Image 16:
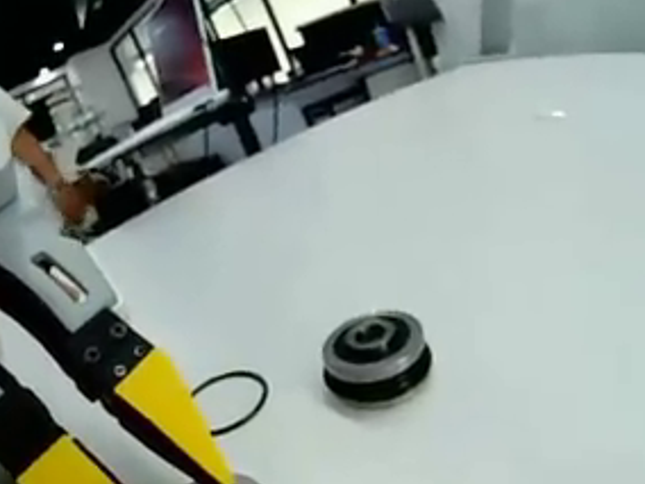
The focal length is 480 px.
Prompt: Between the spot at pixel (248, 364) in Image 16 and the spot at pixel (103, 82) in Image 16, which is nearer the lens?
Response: the spot at pixel (248, 364) in Image 16

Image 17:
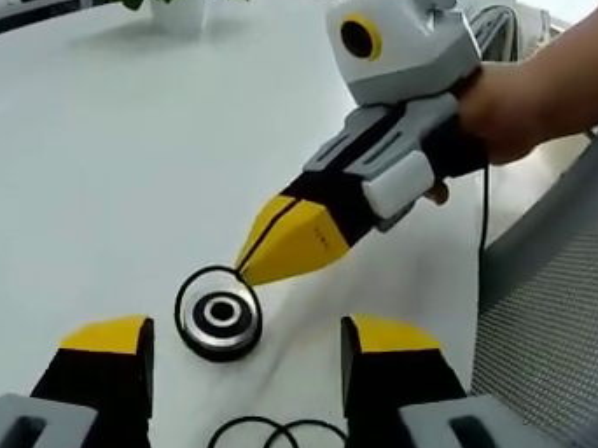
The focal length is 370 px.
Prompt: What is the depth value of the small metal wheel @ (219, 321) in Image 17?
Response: 190 mm

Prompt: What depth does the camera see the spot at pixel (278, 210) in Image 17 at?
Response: 182 mm

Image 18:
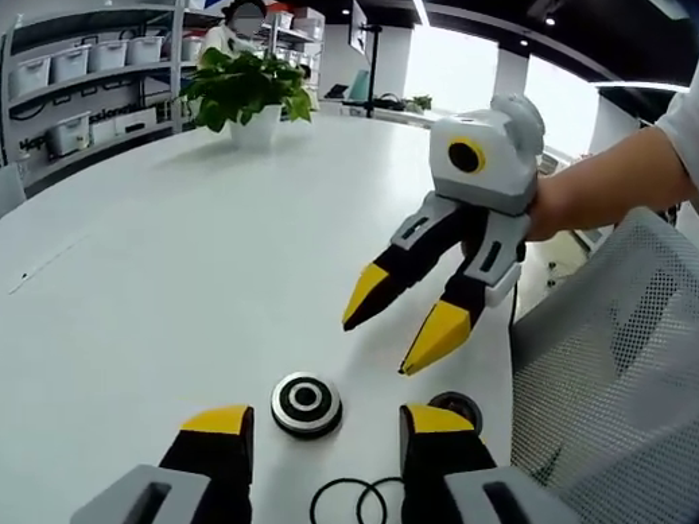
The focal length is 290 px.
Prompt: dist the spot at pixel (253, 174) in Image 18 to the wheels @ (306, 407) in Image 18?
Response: 495 mm

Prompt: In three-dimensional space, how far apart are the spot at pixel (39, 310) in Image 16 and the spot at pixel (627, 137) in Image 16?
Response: 444 mm

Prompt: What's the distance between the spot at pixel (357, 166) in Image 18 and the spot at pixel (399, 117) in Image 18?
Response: 2827 mm

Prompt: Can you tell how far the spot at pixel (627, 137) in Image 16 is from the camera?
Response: 359 mm

